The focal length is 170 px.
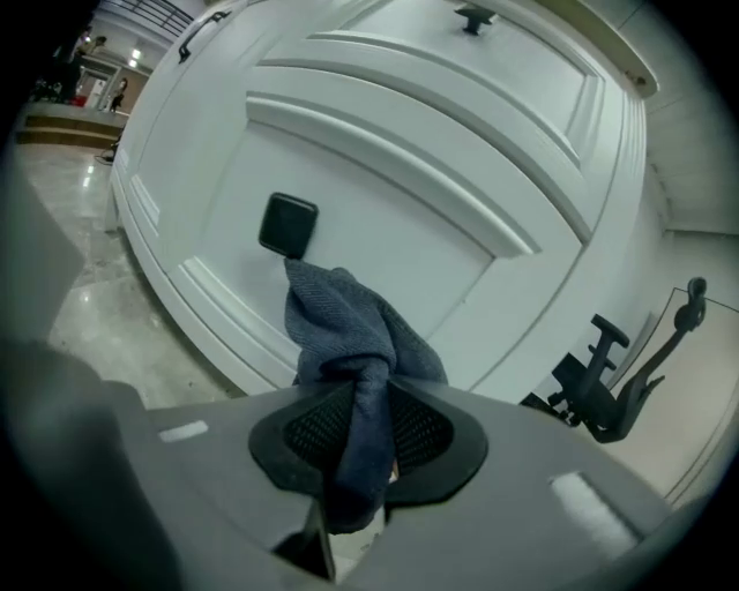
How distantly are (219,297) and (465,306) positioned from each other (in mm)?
159

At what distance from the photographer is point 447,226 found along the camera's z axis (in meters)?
0.077

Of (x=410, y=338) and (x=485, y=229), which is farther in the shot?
(x=410, y=338)

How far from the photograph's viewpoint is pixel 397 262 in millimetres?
83

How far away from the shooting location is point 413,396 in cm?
7.5

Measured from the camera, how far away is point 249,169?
81 millimetres

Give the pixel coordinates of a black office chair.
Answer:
(602,368)

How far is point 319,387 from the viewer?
0.082m

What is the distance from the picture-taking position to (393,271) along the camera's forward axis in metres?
0.085

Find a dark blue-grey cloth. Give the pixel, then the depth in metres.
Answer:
[346,335], 0.096 metres

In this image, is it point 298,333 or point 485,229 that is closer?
point 485,229

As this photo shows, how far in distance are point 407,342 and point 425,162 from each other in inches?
3.85

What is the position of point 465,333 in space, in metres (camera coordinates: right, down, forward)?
(0.048, 0.022, 0.084)

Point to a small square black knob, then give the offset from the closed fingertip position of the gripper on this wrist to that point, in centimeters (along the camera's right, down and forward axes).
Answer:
(289, 224), offset (-3.4, -8.5, -3.1)

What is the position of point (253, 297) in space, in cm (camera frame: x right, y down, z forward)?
(-7.8, 0.4, 9.8)

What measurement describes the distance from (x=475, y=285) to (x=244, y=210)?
139 mm

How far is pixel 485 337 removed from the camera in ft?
0.271

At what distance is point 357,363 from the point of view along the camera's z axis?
96mm
